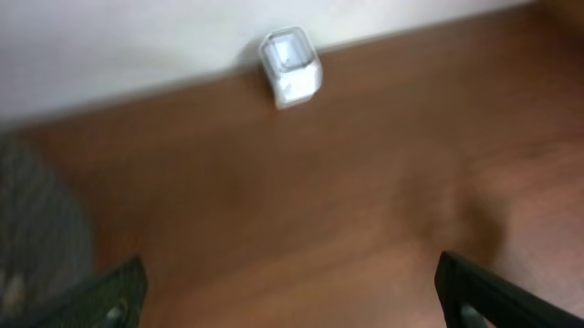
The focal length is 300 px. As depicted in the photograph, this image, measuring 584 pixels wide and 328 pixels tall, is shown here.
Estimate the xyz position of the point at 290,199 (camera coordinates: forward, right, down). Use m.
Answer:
(0.518, -0.004, 0.060)

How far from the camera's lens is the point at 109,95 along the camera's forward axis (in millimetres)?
612

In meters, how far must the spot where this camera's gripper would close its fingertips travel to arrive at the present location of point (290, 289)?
0.382

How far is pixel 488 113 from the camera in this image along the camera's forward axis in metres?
0.634

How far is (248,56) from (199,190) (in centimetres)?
32.6

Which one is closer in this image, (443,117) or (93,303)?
(93,303)

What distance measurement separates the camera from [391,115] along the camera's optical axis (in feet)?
2.036

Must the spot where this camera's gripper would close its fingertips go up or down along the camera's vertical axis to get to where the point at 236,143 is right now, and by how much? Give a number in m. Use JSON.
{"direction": "up", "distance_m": 0.075}

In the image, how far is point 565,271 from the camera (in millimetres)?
474

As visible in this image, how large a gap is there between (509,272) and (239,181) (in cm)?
46.9

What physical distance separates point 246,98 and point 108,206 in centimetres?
32.8

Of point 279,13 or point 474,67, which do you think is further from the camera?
point 474,67

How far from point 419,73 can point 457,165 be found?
24.8cm

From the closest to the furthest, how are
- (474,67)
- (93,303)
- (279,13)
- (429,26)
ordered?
(93,303) < (279,13) < (474,67) < (429,26)

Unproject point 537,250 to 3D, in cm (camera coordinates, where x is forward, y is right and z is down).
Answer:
(48.9, 40.9, 14.2)

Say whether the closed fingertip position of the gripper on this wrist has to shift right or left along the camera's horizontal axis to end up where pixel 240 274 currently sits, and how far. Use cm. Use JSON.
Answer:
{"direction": "left", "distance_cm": 7.9}

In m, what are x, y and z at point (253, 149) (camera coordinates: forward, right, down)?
(0.565, -0.075, -0.029)

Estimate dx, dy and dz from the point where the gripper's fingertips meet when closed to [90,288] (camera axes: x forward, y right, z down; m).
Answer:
(-0.025, -0.048, -0.004)

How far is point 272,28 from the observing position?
62.0 centimetres

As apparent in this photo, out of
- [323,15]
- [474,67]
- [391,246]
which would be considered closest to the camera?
[391,246]

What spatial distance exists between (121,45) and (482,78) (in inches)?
30.34

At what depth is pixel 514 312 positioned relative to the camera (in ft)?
0.207

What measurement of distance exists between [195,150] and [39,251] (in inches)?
10.78

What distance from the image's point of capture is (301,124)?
1.967 feet

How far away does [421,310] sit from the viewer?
437 mm

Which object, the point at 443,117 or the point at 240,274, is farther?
the point at 443,117

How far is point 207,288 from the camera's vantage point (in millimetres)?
441
